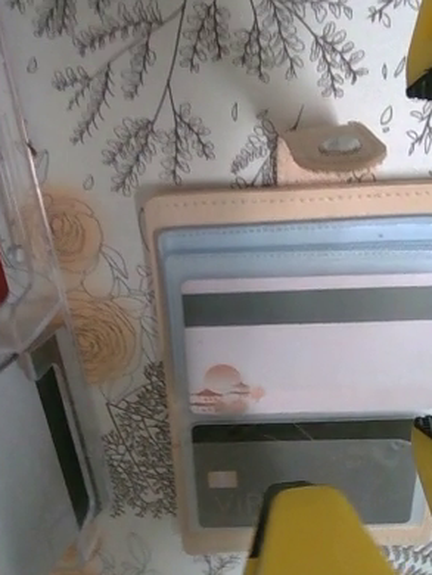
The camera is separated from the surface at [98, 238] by 189 mm.
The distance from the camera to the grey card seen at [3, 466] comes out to 185 mm.
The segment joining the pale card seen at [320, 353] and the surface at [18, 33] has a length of 137 mm.
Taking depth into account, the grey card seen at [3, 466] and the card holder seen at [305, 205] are 126 mm apart.
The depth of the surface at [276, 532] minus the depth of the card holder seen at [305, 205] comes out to -50 mm.
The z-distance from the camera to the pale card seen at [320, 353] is 198 mm.
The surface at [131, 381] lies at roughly 216 mm from the camera.
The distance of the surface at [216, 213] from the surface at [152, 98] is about 39 mm.
